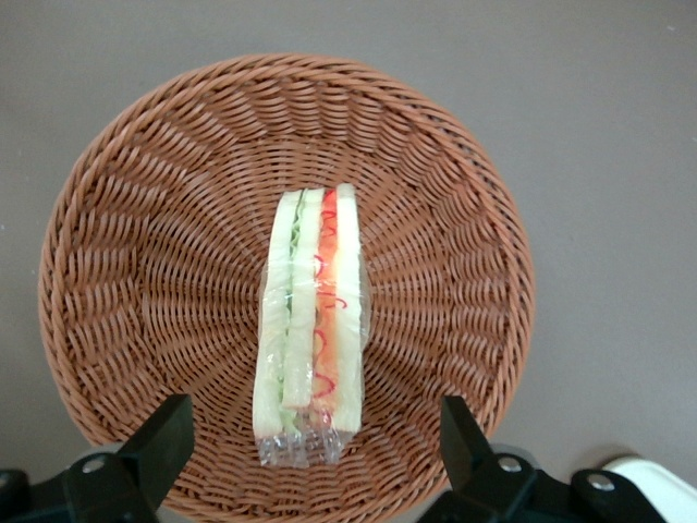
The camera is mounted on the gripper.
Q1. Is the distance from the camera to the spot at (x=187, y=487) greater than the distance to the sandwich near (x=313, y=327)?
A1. Yes.

